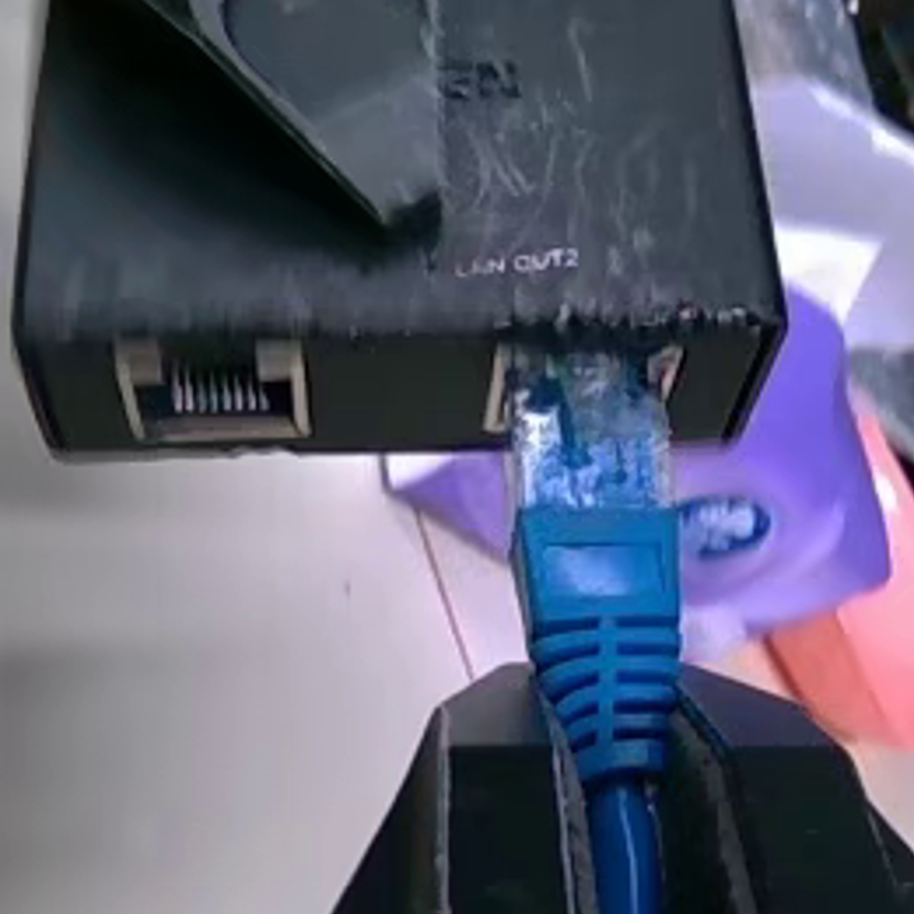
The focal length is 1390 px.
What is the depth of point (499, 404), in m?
0.109
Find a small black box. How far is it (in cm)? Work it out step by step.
Pixel: (208, 302)
Endpoints: (27, 193), (759, 166)
Size in the image = √((759 − 27)² + (193 − 166)²) = 732 px
Real size ≈ 5.7 cm
Distance = focal length × real size / size in the image = 1390 × 5.7 / 732 = 10.8 cm
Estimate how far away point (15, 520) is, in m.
0.221
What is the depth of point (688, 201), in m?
0.107
